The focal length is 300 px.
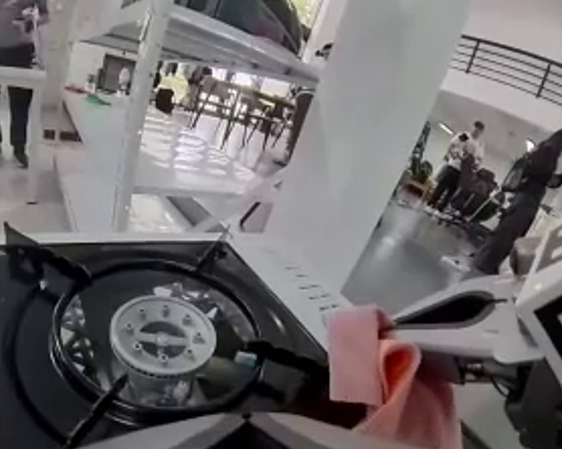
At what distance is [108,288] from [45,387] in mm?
84

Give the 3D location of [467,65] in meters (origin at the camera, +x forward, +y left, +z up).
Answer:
(5.019, -3.468, 2.964)

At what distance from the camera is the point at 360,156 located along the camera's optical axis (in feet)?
2.458

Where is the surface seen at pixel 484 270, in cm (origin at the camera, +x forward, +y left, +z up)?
(280.7, -205.7, -41.5)

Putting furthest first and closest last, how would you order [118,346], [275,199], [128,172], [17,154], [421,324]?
[17,154] → [275,199] → [128,172] → [421,324] → [118,346]

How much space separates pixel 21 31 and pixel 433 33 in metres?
2.342

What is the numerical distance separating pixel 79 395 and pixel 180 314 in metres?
0.088

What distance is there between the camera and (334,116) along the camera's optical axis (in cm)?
77.8

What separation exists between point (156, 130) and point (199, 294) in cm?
134.1

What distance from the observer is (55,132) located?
253.8 cm

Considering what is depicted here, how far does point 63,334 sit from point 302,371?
0.471 feet

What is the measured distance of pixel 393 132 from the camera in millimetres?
776

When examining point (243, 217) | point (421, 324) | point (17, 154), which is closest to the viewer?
point (421, 324)

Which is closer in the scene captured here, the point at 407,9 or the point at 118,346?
the point at 118,346

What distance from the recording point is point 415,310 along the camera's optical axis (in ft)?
0.766

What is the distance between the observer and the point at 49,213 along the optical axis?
1.496 metres

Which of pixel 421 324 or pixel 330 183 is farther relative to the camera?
pixel 330 183

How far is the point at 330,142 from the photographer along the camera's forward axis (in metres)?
0.789

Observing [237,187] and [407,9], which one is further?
[237,187]

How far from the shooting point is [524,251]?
172 millimetres

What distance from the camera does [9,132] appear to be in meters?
2.019

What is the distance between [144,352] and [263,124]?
4.657 m

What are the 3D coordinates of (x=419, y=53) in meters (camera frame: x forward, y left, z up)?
(0.688, -0.343, 0.422)
